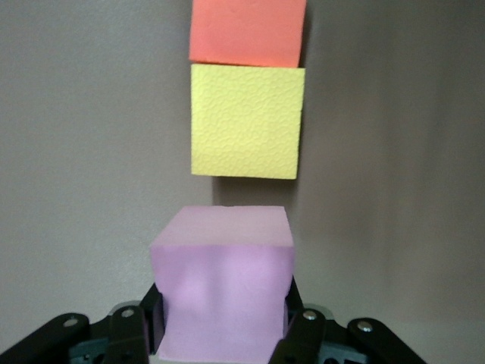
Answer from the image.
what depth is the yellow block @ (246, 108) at 6.2 in
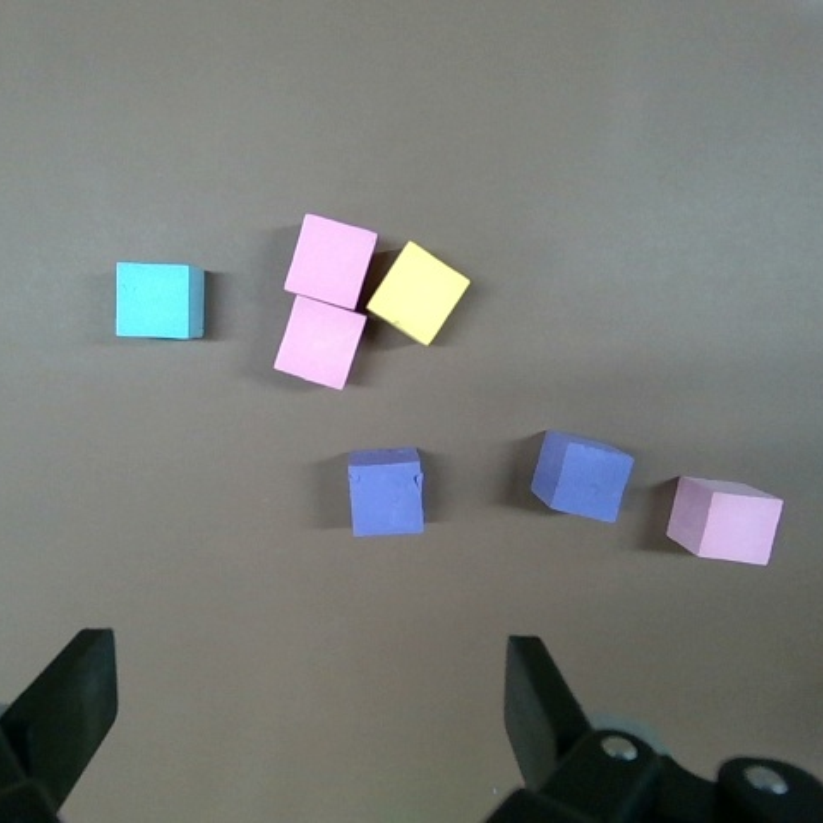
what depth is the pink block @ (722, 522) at 22.3 in
